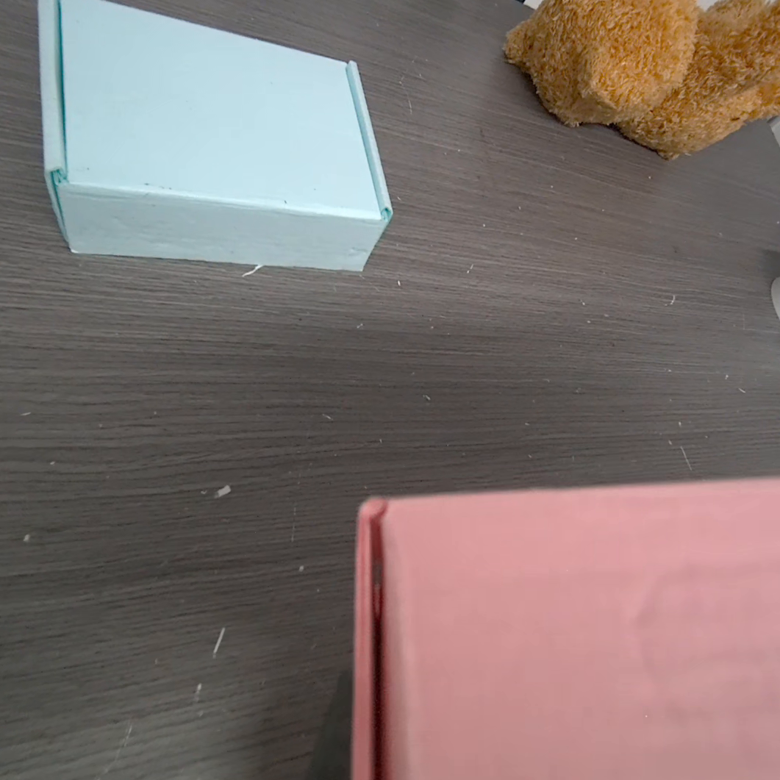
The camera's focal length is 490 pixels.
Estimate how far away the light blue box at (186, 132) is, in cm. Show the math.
Actual size ≈ 15.4 cm
Edge pixels: (42, 122), (376, 147)
Size in the image = √((376 − 42)² + (147 − 122)²) = 335 px
Distance = focal length × actual size ÷ size in the image = 490 × 15.4 ÷ 335 = 22.5 cm
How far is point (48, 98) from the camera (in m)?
0.202
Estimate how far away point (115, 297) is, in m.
0.230
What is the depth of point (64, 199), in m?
0.202
